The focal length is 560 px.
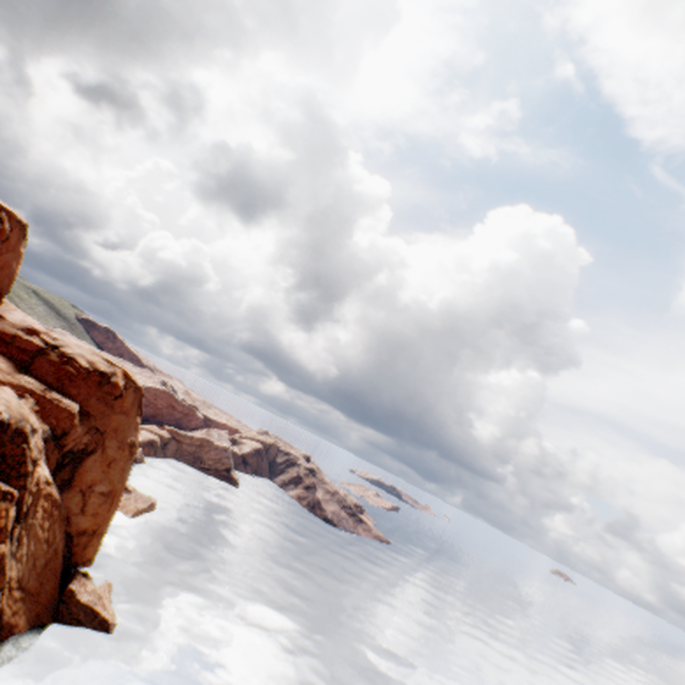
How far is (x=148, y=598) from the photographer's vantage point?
56696 millimetres

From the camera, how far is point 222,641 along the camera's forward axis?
55.8m

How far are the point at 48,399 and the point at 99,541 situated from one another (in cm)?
1775

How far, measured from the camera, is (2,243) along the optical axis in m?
44.1

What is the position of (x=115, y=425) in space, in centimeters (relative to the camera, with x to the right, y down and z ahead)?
(-2389, 876, 5741)

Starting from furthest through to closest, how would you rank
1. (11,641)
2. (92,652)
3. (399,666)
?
(399,666) > (92,652) > (11,641)

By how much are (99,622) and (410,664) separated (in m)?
46.1

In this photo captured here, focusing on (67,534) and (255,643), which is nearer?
(67,534)

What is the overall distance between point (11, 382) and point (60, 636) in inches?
835

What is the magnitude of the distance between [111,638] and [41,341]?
89.3 feet

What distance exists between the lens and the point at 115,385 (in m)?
56.4

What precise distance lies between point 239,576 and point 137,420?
92.4 feet

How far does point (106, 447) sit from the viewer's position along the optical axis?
56002 mm

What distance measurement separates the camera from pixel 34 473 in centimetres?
3990

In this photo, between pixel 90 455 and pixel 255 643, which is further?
pixel 255 643

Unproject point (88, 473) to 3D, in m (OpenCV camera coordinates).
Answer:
(-25.06, 12.90, 53.90)

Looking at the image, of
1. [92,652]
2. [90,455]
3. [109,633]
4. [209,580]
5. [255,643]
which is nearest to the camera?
[92,652]

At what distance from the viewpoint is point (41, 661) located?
39.4 metres

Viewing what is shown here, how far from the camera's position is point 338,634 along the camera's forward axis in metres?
73.5

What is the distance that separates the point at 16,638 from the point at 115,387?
23652 mm

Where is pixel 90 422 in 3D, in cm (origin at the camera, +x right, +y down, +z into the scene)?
(-2437, 773, 5274)

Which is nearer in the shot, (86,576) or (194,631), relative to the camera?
(86,576)

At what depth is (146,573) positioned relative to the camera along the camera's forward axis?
61893mm
